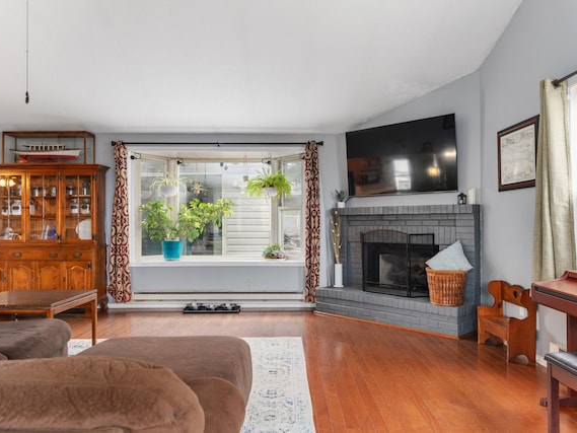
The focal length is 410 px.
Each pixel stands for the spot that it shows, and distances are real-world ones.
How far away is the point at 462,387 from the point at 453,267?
1.54 meters

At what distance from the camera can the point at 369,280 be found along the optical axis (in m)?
5.09

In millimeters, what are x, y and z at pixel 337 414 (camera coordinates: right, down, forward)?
(287, 1164, 2423)

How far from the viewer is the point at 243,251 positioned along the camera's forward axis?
239 inches

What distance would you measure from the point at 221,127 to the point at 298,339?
2841mm

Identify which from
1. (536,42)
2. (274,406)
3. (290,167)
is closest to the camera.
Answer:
(274,406)

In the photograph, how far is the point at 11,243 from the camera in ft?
16.8

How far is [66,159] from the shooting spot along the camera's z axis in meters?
5.35

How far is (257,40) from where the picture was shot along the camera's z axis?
12.2 feet

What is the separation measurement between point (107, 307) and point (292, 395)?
3.65m

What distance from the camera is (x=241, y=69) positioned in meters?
4.12

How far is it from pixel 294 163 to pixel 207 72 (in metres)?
2.06

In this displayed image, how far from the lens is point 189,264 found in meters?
5.50

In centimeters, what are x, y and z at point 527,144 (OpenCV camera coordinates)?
(198, -60, 339)

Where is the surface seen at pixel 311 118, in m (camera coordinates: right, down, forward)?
(0.29, -1.20, 5.04)

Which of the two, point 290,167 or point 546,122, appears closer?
point 546,122

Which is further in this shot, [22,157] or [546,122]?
[22,157]

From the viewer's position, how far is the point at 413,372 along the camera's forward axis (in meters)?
3.10

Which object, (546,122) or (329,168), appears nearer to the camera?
(546,122)

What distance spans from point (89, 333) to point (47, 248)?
137 centimetres

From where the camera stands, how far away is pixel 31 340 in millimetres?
2602

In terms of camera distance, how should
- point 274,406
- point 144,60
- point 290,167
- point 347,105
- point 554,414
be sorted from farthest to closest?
point 290,167
point 347,105
point 144,60
point 274,406
point 554,414

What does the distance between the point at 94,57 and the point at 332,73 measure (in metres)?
2.31
